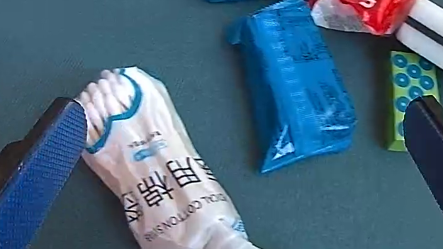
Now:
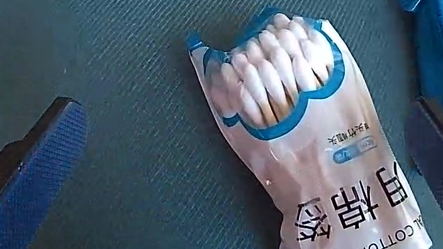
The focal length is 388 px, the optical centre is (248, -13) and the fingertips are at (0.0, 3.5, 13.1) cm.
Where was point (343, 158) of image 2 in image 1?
[141, 157]
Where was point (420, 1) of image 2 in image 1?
[240, 34]
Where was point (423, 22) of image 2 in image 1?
[245, 50]
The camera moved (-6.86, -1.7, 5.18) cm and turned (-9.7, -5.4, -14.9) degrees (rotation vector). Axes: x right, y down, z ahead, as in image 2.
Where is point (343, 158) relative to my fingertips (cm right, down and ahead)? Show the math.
Match in image 1: (141, 157)
Lens distortion: too large to triangulate
Depth: about 10.1 cm
Right of the camera: about 2.7 cm
Down from the camera: about 4.9 cm
From the fingertips = (right, down, depth) - fingertips = (2.7, 4.9, 10.1) - (0.0, 3.5, 13.1) = (2.7, 1.4, -3.0) cm
Between the fingers? maybe
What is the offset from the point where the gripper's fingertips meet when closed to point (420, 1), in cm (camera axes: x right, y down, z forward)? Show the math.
Match in image 1: (240, 34)
Lens distortion: too large to triangulate
Depth: about 17.6 cm
Right of the camera: about 8.4 cm
Down from the camera: about 0.7 cm
From the fingertips = (right, down, depth) - fingertips = (8.4, 0.7, 17.6) - (0.0, 3.5, 13.1) = (8.4, -2.8, 4.5) cm
Between the fingers? no
